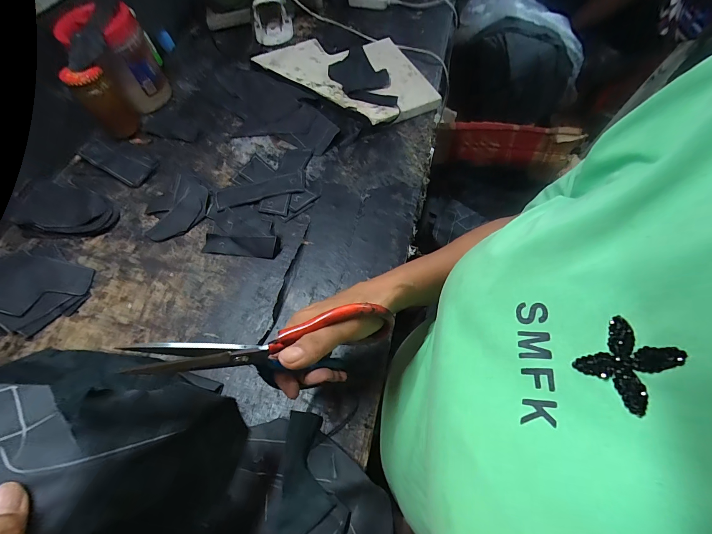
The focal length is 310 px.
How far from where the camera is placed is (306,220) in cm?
46.3

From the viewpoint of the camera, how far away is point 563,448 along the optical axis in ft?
0.46

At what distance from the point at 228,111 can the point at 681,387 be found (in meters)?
0.69

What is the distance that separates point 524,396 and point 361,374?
210 millimetres

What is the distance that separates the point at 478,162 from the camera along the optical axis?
29.19 inches

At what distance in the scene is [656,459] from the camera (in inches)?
4.71

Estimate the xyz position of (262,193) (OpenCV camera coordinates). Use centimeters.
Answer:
(-14.6, -11.5, 48.6)

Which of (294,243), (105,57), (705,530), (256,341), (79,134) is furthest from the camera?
(79,134)

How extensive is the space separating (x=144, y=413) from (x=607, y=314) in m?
0.28

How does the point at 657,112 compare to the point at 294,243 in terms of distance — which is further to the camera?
the point at 294,243

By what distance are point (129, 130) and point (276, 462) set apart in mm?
613

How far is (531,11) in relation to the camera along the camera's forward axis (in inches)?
39.50

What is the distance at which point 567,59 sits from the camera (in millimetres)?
1058

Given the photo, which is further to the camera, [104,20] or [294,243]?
[104,20]

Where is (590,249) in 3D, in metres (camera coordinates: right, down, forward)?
(0.131, -0.010, 0.175)

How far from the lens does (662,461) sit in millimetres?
118

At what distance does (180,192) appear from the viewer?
0.49 metres

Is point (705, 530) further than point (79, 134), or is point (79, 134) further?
point (79, 134)

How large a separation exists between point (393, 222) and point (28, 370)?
1.585 ft

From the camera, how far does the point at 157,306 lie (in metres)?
0.41

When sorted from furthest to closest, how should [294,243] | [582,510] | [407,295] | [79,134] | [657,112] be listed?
[79,134], [294,243], [407,295], [657,112], [582,510]

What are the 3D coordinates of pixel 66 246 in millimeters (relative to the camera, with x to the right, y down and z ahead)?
(-434, -30, 468)

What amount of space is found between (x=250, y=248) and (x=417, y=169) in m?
0.29
